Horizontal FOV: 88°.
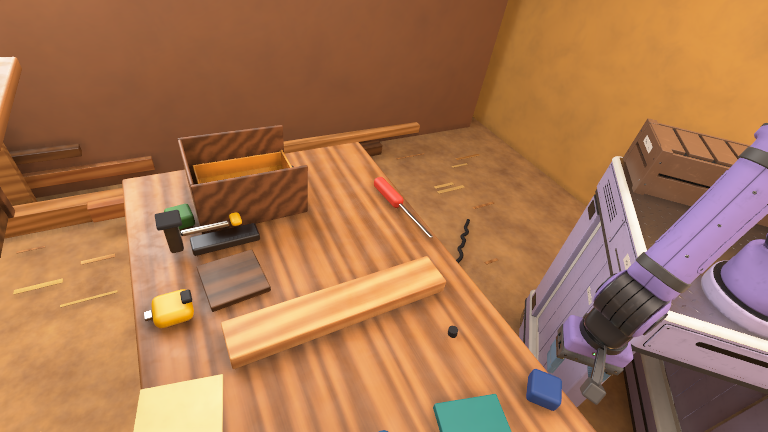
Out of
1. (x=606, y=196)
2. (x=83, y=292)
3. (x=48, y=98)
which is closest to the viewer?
(x=606, y=196)

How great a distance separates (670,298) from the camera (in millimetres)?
525

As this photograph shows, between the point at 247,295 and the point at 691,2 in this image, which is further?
the point at 691,2

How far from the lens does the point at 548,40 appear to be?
8.937 feet

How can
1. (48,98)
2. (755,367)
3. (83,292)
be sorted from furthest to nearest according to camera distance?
(48,98) > (83,292) > (755,367)

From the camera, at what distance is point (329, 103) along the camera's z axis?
8.595 feet

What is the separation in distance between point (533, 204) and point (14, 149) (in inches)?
115.93

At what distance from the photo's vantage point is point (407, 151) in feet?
9.801

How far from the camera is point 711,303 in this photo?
882 mm

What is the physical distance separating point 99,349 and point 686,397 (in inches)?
88.17

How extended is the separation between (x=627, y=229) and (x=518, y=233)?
1.370m

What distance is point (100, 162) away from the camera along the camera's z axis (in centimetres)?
218.1

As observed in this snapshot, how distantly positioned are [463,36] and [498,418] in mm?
2638

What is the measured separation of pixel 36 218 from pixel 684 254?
98.91 inches

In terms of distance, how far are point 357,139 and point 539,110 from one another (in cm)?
138.0

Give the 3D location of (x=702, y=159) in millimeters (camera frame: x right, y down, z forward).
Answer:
(881, -156, 1096)

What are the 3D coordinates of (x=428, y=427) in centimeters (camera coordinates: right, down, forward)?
(8.2, 39.1, 73.1)

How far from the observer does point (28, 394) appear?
1.425 metres

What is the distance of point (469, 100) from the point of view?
3210mm

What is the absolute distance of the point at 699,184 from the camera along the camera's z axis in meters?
1.122

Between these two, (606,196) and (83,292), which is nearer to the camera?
(606,196)

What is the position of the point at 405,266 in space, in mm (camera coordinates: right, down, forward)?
(52, 123, 966)

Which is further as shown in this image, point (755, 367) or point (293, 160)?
point (293, 160)
